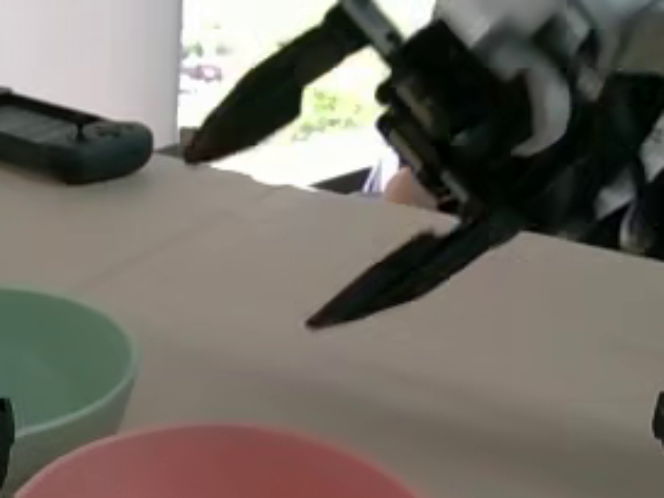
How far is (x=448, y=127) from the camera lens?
1.061 ft

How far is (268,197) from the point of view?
776 millimetres

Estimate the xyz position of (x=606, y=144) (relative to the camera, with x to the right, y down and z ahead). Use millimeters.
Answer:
(94, -35, 344)

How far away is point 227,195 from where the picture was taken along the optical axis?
77.3 centimetres

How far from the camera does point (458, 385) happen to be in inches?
18.93

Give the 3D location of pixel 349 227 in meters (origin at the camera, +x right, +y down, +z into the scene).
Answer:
(0.012, -0.015, 0.728)

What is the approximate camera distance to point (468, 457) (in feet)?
1.341

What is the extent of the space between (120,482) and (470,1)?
19.1 cm

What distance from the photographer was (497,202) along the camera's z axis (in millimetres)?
334

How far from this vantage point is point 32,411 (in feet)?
1.309

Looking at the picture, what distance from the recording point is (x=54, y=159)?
753 mm

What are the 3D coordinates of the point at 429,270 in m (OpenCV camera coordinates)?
(0.034, 0.009, 0.348)

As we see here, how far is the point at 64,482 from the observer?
0.297 meters
